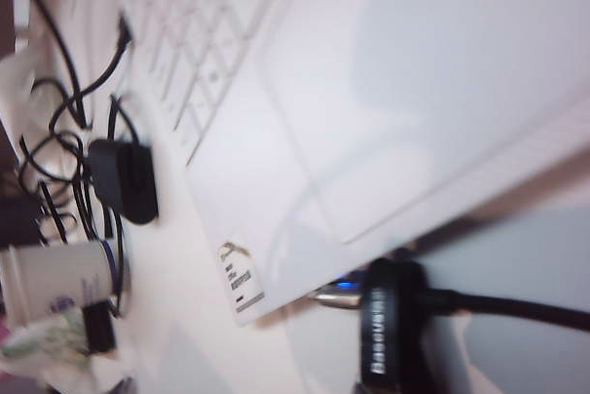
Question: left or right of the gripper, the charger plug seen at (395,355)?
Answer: From what I can see, right.

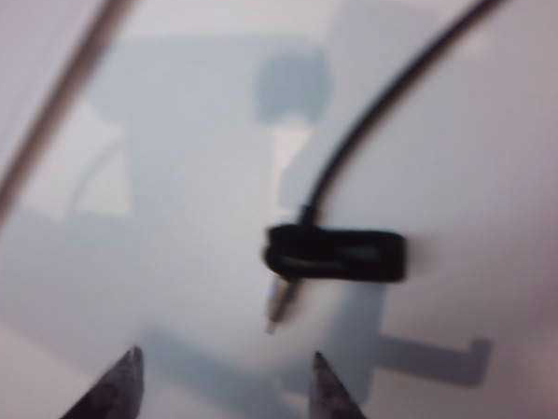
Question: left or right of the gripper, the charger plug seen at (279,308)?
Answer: From what I can see, right.

